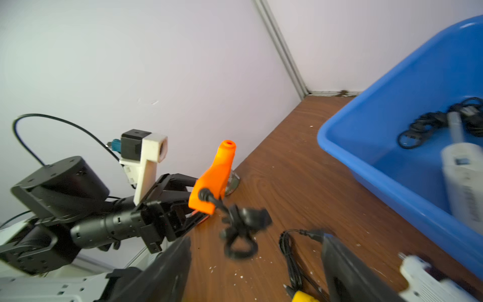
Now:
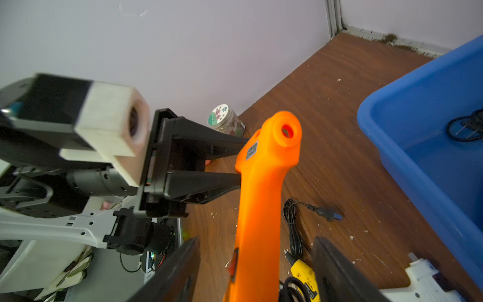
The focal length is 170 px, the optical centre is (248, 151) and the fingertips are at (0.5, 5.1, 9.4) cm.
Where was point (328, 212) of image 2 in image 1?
[318, 232]
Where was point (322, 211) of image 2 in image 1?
[313, 232]
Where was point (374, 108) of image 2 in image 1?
[330, 132]
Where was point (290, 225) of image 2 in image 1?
[287, 256]
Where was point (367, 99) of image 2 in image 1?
[323, 126]
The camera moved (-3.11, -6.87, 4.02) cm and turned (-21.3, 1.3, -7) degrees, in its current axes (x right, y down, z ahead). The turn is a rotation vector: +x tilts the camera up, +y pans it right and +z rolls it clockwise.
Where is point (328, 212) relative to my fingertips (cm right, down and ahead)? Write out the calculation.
In image 1: (318, 232)
Lens distortion: small
Without the rotation = (318, 232) rotated by (21.3, -1.3, 7) degrees = (301, 170)
Disparity in y = 170 - 212 = -42 px
Pixels from centre = 170 - 151 = 19 px
Depth = (focal length * move down - pixels from centre * move ahead) / disparity = (170 * (-6.87) - 19 * 4.02) / (-42) = (-1167.9 - 76.38) / (-42) = -1244.28 / (-42) = 29.6 cm
Right of the camera ~ 13.8 cm
Down from the camera ~ 9.7 cm
From the fingertips = (right, down, depth) - fingertips = (13.8, 9.7, 29.6) - (0.5, 5.1, 9.4) = (13.3, 4.6, 20.2) cm
Would closing now pinch that exact spot? no
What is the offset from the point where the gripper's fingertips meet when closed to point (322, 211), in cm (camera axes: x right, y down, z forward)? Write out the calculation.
In image 1: (313, 232)
Lens distortion: small
Without the rotation = (313, 232) rotated by (21.3, -1.3, 7) degrees = (297, 169)
Disparity in y = 169 - 211 = -42 px
Pixels from centre = 169 - 151 = 18 px
Depth = (focal length * move down - pixels from centre * move ahead) / disparity = (170 * (-6.87) - 18 * 4.02) / (-42) = (-1167.9 - 72.36) / (-42) = -1240.26 / (-42) = 29.5 cm
Right of the camera ~ 12.8 cm
Down from the camera ~ 9.6 cm
From the fingertips = (right, down, depth) - fingertips = (12.8, 9.6, 29.5) - (0.5, 5.1, 9.4) = (12.3, 4.5, 20.1) cm
Would closing now pinch that exact spot? no
